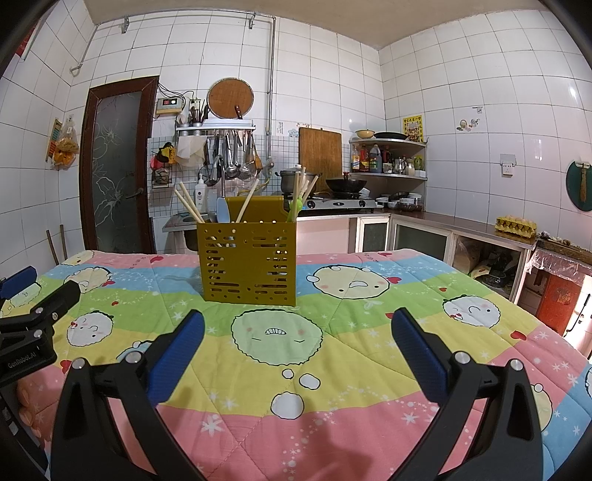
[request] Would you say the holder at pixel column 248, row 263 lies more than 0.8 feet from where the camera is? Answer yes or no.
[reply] Yes
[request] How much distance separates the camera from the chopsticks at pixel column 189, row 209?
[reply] 1.0 feet
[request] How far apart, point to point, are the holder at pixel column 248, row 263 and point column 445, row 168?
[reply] 6.6 feet
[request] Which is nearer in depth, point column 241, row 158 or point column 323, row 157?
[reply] Point column 241, row 158
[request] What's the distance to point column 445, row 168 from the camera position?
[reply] 5.3 feet
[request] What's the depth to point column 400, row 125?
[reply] 6.5 feet
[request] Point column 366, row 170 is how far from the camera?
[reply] 6.6 feet
